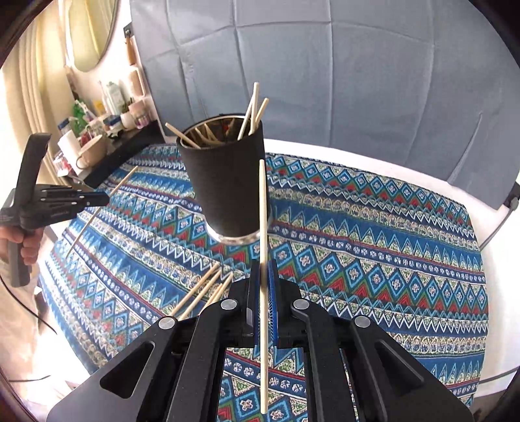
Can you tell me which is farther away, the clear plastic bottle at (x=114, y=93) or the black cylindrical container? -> clear plastic bottle
